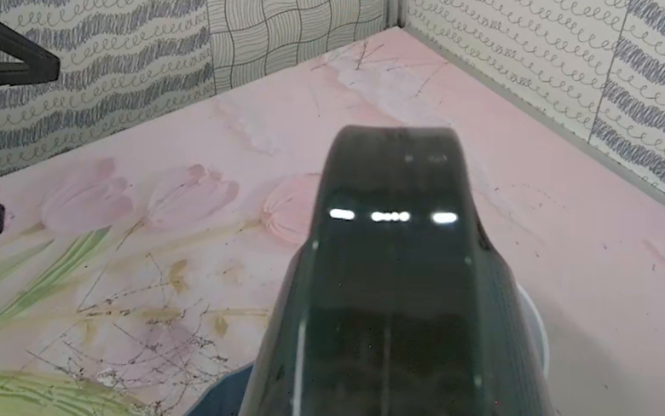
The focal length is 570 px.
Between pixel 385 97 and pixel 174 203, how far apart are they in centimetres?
31.1

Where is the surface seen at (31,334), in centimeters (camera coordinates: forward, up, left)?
(56.1, -9.6, 26.4)

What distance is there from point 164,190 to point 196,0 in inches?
9.84

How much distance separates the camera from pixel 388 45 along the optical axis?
883 millimetres

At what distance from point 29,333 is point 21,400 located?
60 mm

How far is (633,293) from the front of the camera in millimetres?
572

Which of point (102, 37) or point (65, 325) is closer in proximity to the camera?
point (65, 325)

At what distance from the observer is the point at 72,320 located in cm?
56.9

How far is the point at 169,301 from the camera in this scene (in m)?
0.58

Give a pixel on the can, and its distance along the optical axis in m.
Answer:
(384, 378), 0.070 m

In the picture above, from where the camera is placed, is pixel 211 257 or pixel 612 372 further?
pixel 211 257

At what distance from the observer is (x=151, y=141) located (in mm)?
736

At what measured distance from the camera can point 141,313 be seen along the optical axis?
0.57 m

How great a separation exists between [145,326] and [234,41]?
416 mm

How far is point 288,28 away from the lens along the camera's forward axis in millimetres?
864

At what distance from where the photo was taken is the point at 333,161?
91mm

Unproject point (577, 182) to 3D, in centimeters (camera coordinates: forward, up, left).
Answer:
(67.7, 3.2, -29.5)

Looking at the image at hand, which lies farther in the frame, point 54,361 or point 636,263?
point 636,263
